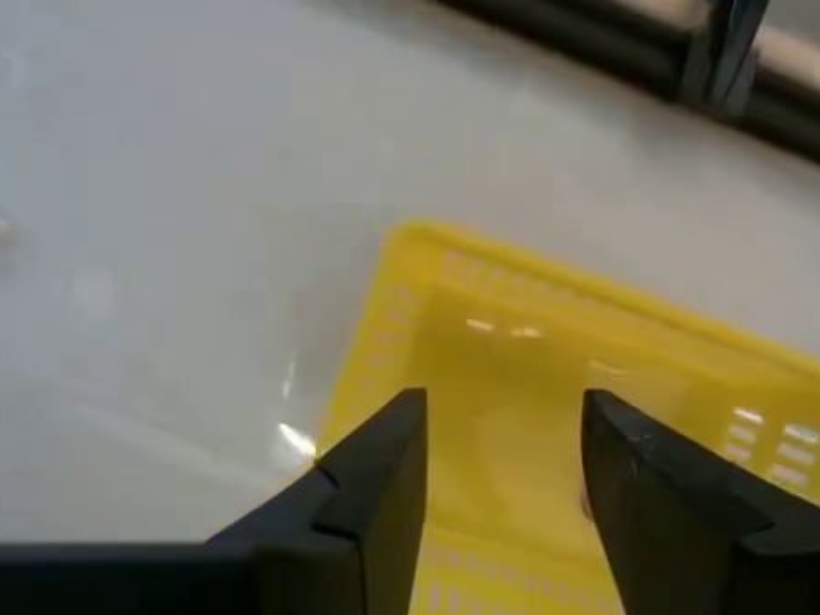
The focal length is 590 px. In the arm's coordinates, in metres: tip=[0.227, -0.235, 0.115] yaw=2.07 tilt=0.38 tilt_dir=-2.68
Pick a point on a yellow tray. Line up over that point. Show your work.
Yellow tray: at (499, 329)
Going straight down, the gripper lands at: (488, 382)
Error right in the image: about 0.005 m
Error up in the image: about 0.019 m
Image right, in the arm's axes = (cos(yaw), sin(yaw)) = (cos(2.07), sin(2.07)) = (-0.479, 0.878)
Image up, in the arm's axes = (-sin(yaw), cos(yaw)) = (-0.878, -0.479)
Move = error right * image right + error up * image up = 0.005 * (-0.479, 0.878) + 0.019 * (-0.878, -0.479) = (-0.019, -0.005) m
Goal = tip + move = (0.227, -0.235) + (-0.019, -0.005) = (0.208, -0.240) m
Length of the move = sqrt((-0.019)^2 + (-0.005)^2) = 0.01965 m
Lined up before the move (within 0.02 m)? 0.01965 < 0.02, so yes
